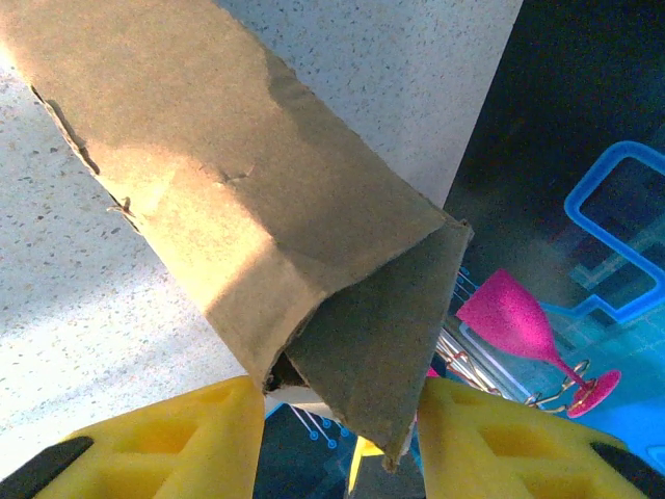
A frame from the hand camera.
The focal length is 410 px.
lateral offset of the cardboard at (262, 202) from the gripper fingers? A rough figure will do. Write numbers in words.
Left by fourteen millimetres

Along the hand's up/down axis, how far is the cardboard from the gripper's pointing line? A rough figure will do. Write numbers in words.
Up by forty-six millimetres

